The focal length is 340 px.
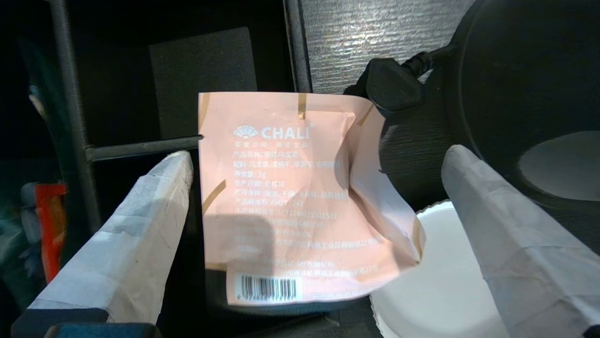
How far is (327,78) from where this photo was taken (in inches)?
7.80

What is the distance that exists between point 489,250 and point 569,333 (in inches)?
1.12

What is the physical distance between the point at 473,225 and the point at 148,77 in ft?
0.549

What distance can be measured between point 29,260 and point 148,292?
0.214 ft

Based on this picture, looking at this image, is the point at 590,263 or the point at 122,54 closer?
the point at 590,263

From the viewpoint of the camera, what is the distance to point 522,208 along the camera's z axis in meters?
0.091

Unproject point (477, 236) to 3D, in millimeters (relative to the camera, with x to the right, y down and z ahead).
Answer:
(51, 19, 98)

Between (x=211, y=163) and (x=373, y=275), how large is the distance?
7.5 centimetres

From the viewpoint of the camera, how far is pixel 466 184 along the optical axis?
0.105m

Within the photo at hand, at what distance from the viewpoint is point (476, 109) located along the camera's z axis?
0.617ft

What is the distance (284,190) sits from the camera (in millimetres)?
130

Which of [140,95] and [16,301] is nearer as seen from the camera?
[16,301]

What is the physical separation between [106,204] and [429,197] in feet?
0.561

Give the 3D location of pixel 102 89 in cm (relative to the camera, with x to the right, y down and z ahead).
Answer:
(-7.9, -3.2, 13.2)

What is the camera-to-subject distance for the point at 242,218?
0.428 feet

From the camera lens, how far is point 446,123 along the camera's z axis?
0.201 metres

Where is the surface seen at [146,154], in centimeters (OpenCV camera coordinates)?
(-5.8, -0.6, 12.6)

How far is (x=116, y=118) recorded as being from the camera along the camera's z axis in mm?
140

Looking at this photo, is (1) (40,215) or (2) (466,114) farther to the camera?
(2) (466,114)

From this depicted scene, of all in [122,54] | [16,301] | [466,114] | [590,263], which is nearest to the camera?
[590,263]

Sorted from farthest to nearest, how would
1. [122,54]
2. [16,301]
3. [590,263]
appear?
1. [122,54]
2. [16,301]
3. [590,263]

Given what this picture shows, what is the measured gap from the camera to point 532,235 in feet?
0.266
